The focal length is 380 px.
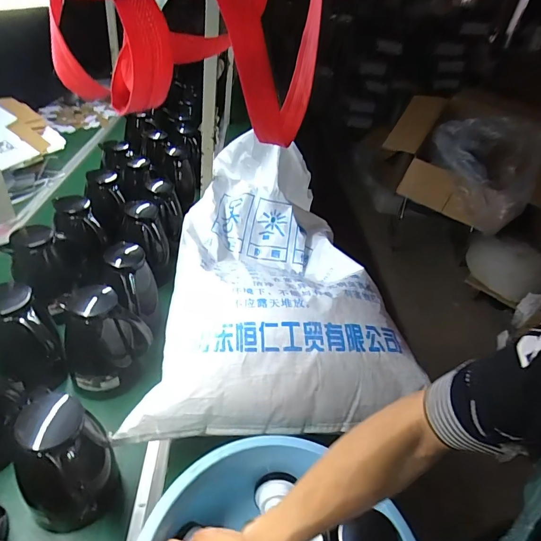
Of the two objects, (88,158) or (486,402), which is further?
(88,158)

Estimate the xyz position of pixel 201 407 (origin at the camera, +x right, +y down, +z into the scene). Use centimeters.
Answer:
(-10.7, 21.4, 58.4)

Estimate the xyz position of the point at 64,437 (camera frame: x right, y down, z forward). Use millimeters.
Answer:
(-265, 214, 483)

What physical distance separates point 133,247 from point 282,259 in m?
0.39

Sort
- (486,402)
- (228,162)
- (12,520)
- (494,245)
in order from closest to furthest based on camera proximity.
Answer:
(486,402)
(12,520)
(228,162)
(494,245)

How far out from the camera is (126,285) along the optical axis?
0.75 m

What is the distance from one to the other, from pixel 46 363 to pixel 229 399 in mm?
376

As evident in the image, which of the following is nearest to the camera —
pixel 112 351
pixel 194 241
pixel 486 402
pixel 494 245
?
pixel 486 402

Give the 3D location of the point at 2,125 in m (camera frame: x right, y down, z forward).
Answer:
(-0.873, -0.474, 1.224)

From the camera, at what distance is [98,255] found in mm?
922

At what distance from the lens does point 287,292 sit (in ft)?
2.29

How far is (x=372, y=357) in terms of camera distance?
65.2 centimetres

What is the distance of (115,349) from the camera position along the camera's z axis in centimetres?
74.9

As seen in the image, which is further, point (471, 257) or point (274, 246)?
point (471, 257)

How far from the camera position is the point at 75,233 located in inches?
34.91

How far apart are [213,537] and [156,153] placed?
119.0cm

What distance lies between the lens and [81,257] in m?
0.86

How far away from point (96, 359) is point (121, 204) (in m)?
0.46

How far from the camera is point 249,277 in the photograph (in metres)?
0.76

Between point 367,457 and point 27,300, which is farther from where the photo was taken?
point 27,300

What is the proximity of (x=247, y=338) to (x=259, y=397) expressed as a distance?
9.6 cm

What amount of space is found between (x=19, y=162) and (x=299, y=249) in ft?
3.08

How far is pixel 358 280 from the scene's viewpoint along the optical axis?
2.533 ft
